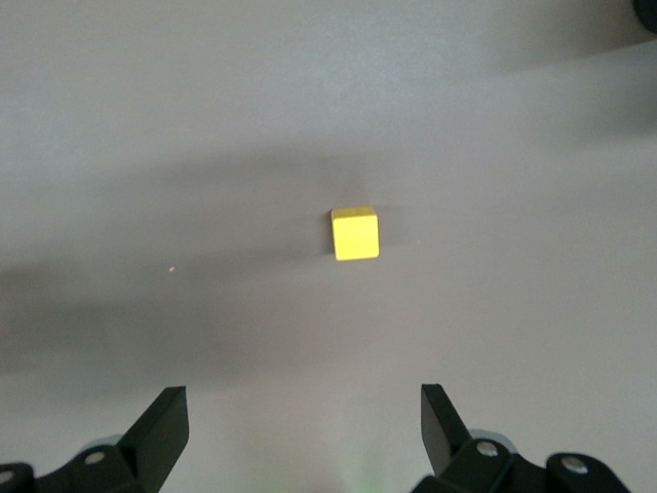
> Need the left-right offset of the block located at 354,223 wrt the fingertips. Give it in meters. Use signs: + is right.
0.04
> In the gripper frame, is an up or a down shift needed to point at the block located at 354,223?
up
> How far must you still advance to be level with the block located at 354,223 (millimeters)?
287
